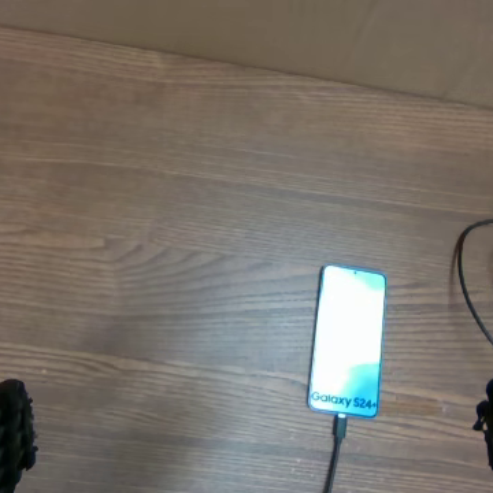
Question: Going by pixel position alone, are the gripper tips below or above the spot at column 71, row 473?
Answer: In the frame, the gripper tips are above the spot at column 71, row 473.

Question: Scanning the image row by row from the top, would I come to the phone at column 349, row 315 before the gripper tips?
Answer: Yes.

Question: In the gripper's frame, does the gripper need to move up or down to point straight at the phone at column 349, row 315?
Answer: Move down.

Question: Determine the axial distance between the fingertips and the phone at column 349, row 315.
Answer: Still 34.0 cm.

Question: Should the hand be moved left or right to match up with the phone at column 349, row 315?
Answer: Should be right.

